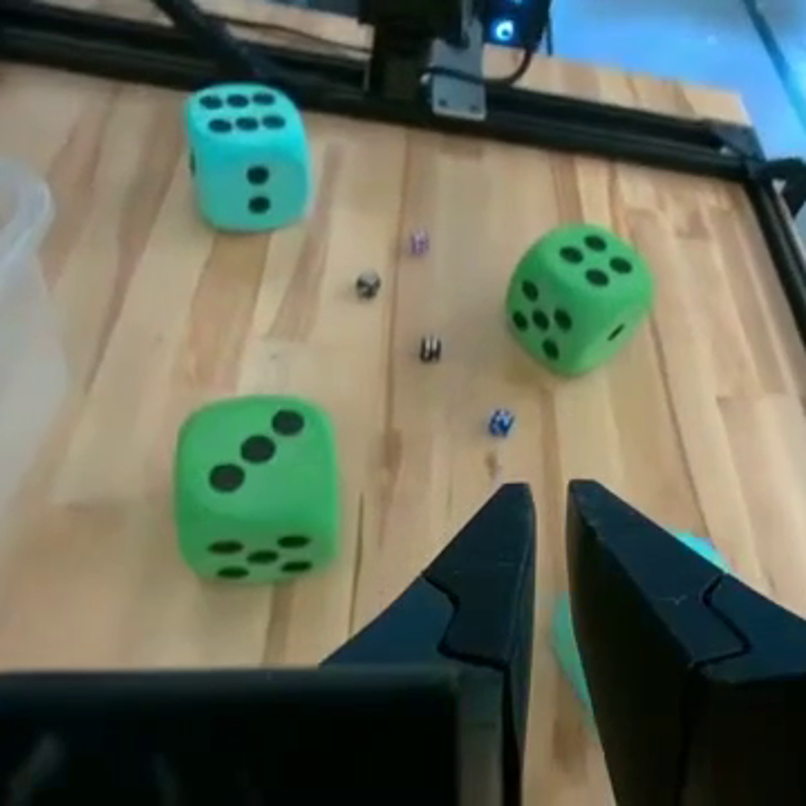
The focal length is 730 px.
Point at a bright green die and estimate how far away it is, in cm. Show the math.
Pixel: (256, 462)
Edges: (257, 397), (257, 580)
Size in the image = 580 - 397 = 183 px
Physical size ≈ 9.8 cm
Distance from the camera = focal length * physical size / size in the image = 730 * 9.8 / 183 = 39.1 cm
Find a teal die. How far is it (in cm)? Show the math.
Pixel: (251, 164)
Edges: (242, 84), (257, 231)
Size in the image = sqrt((257 - 242)^2 + (231 - 84)^2) = 148 px
Physical size ≈ 10.7 cm
Distance from the camera = focal length * physical size / size in the image = 730 * 10.7 / 148 = 52.8 cm
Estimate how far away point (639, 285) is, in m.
0.51
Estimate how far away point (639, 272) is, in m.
0.51
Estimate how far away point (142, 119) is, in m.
0.62
